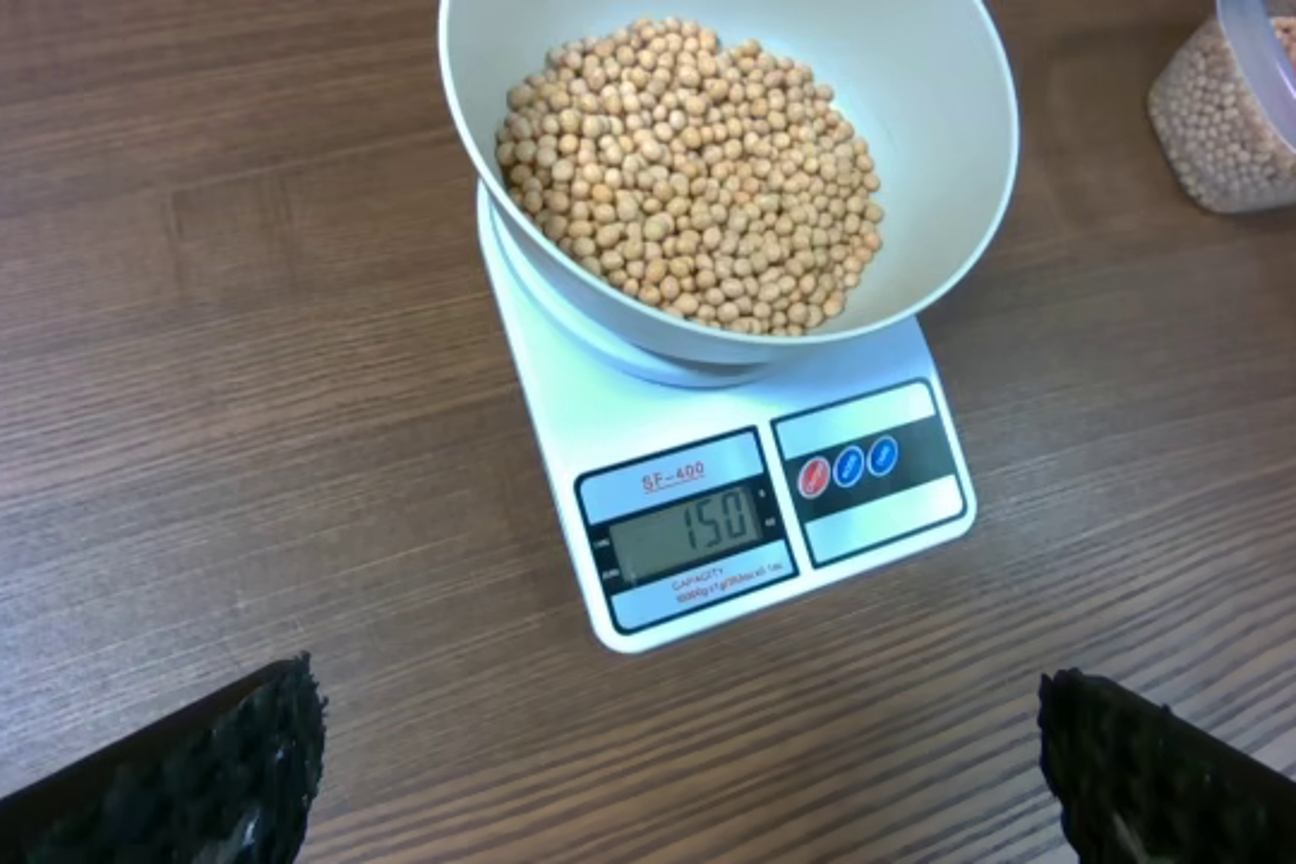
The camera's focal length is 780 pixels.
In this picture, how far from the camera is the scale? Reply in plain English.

I'd say 27.5 cm.

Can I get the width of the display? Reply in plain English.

I'd say 2.0 cm.

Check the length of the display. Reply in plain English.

About 5.0 cm.

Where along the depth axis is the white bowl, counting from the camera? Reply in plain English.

26.3 cm, roughly.

